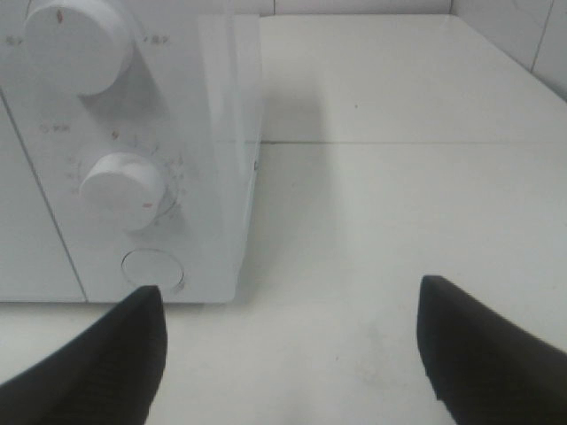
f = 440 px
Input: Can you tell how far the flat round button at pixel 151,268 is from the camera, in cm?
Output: 26.0
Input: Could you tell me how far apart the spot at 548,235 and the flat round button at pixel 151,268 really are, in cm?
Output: 32.6
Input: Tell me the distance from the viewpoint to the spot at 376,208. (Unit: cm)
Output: 39.8
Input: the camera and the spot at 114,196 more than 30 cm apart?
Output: no
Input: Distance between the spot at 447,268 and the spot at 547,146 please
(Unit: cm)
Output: 27.2
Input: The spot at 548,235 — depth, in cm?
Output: 38.0
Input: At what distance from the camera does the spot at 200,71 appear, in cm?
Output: 19.2
